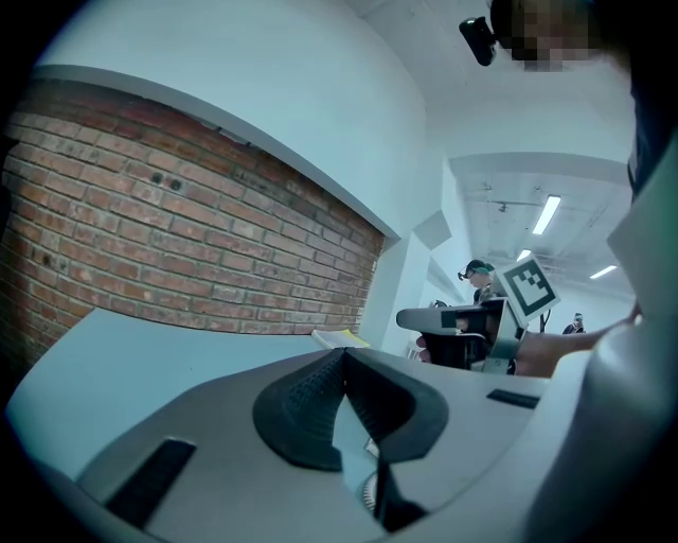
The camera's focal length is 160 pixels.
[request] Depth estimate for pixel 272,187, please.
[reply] around 21.4 inches
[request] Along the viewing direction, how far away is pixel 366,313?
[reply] around 40.1 inches
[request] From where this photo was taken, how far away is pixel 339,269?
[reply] around 33.0 inches
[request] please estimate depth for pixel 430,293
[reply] around 77.5 inches
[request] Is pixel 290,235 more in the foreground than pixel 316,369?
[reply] no
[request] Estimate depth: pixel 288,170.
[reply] around 22.4 inches
